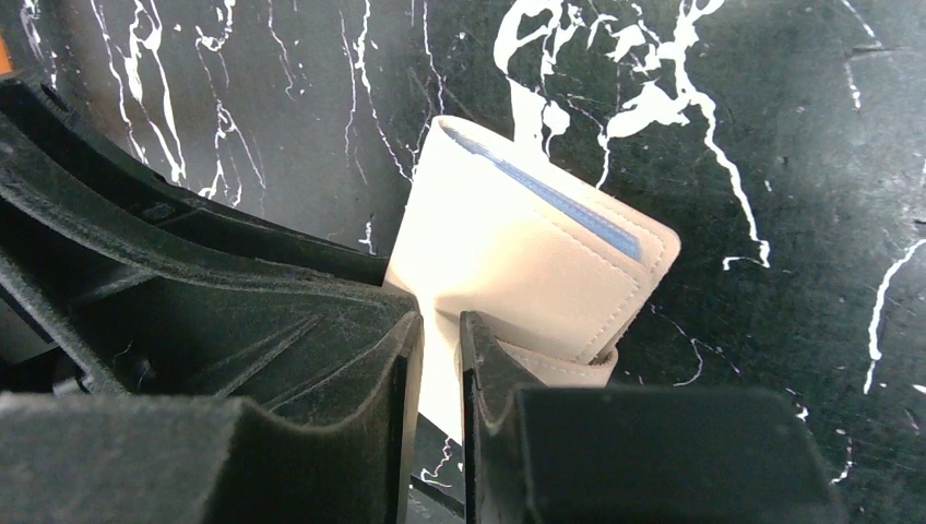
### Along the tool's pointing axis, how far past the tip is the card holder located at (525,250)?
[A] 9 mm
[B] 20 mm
[A]

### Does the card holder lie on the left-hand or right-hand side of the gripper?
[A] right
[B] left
[A]

